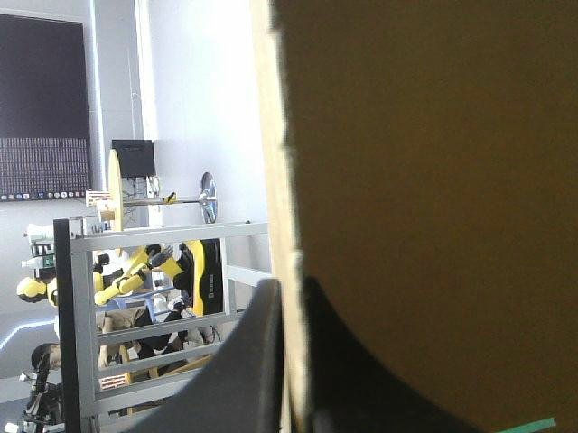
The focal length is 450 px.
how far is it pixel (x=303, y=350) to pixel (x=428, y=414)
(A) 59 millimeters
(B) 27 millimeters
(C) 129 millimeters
(B)
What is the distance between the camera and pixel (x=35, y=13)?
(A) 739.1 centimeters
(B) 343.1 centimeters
(B)
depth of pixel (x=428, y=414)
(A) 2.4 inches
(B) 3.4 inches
(A)
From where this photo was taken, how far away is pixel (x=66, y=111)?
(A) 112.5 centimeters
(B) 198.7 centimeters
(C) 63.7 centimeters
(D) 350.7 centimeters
(D)
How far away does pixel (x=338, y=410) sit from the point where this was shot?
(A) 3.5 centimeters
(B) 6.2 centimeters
(B)
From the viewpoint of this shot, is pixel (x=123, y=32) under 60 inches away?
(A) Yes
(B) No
(B)
